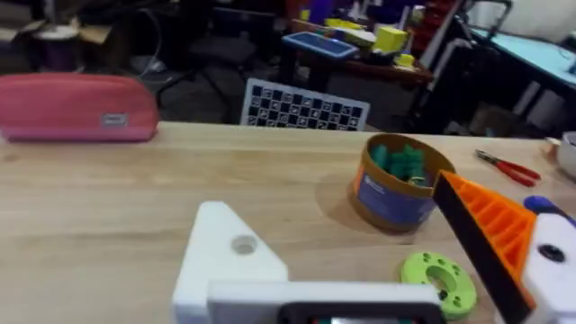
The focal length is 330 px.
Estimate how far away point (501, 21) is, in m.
1.97
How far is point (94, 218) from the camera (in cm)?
41.6
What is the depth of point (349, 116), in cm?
165.3
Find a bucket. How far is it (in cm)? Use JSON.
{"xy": [392, 202], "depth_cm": 45.3}
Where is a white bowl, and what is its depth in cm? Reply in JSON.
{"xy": [567, 149], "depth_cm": 71.8}
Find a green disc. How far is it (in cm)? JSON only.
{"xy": [428, 269], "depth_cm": 42.6}
